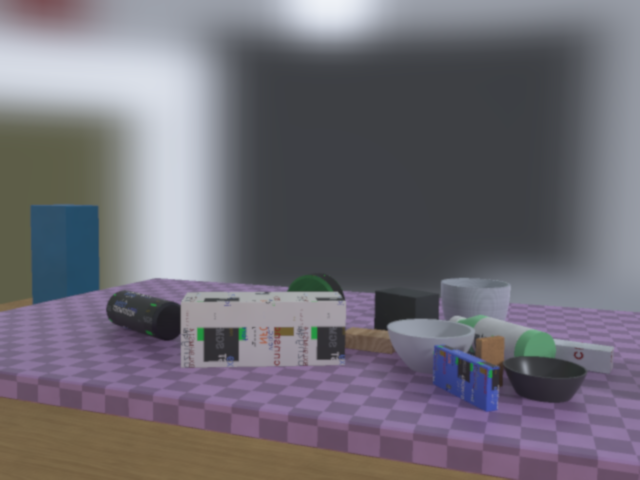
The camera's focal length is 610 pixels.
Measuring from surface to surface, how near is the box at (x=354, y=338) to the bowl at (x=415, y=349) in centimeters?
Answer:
2.4
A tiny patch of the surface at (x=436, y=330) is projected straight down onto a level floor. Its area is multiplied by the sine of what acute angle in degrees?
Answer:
18
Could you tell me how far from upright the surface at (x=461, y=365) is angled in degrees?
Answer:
0
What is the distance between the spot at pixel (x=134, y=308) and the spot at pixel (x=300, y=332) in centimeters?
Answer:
26.5
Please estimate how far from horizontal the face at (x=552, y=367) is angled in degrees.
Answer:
67
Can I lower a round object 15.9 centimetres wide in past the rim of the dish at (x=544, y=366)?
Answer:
no
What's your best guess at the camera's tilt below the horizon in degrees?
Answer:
5
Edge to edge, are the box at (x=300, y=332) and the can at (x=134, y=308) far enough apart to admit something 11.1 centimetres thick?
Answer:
no
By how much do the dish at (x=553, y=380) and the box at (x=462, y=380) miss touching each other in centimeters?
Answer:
3.6
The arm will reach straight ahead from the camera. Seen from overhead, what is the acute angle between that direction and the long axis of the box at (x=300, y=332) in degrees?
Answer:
83
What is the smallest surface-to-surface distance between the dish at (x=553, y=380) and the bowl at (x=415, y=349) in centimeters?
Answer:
4.5
